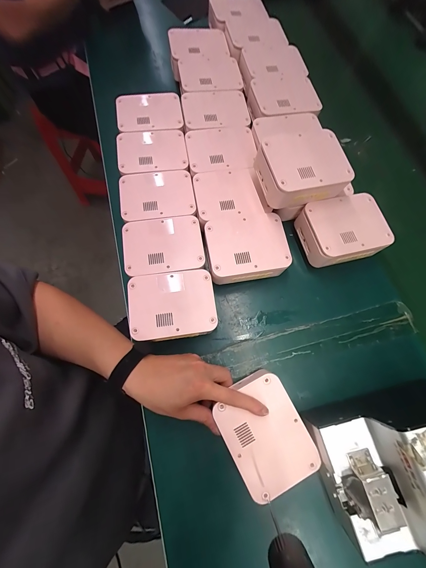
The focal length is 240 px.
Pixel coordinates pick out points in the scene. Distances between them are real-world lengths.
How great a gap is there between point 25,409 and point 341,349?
1.331 feet

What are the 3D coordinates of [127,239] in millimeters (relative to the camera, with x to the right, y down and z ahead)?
(-141, -73, 395)

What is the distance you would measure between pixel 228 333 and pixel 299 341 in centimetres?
11.4

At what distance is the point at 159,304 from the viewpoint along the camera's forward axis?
0.359 metres

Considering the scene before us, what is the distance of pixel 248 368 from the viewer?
37.9 cm

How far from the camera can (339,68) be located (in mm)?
741

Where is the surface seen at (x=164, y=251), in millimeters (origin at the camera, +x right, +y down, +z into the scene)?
(-78, -53, 391)

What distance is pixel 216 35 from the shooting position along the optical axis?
1.754ft

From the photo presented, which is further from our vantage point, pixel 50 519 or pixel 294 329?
pixel 294 329

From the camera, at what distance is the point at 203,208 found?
398 mm

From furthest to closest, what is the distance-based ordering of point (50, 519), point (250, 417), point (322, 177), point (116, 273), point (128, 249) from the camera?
1. point (116, 273)
2. point (128, 249)
3. point (322, 177)
4. point (250, 417)
5. point (50, 519)

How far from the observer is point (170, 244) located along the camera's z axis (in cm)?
39.4

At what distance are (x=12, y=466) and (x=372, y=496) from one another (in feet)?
1.076

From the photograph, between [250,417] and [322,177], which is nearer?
[250,417]

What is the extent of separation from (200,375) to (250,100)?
52.5 cm

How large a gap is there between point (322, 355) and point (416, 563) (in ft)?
1.706

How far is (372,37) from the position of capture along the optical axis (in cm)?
68.9

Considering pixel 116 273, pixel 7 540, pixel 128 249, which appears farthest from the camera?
pixel 116 273

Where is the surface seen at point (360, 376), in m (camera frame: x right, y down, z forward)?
(0.221, 0.139, 0.361)

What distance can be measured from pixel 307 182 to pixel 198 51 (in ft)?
1.398

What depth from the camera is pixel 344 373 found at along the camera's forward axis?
0.366 metres

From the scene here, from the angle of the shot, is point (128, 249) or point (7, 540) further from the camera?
point (128, 249)

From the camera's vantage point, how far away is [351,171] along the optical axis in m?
0.357
